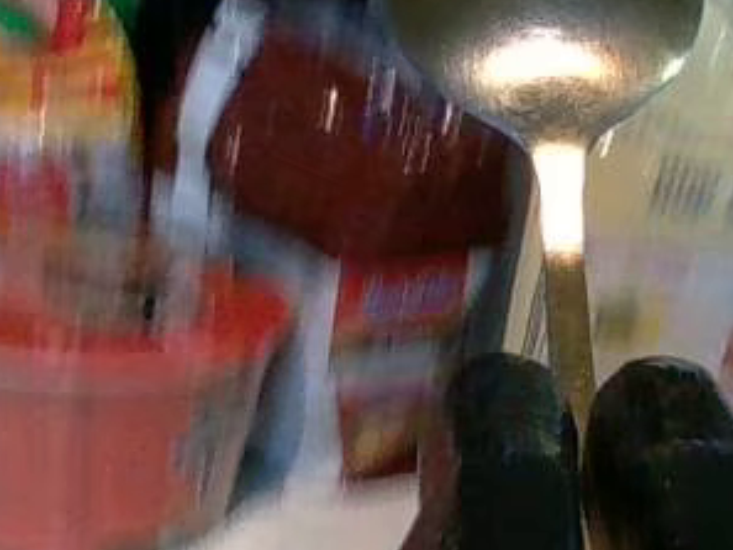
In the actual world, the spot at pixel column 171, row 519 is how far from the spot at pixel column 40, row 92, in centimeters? approximately 17.4 centimeters
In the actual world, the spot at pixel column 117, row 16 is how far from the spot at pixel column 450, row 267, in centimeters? approximately 19.5 centimeters
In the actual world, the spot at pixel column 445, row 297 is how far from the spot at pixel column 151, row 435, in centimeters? approximately 12.5 centimeters
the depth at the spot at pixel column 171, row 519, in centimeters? approximately 34.3 centimeters
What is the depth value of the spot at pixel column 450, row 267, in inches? approximately 15.0 inches
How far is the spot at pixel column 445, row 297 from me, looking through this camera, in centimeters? approximately 38.5 centimeters
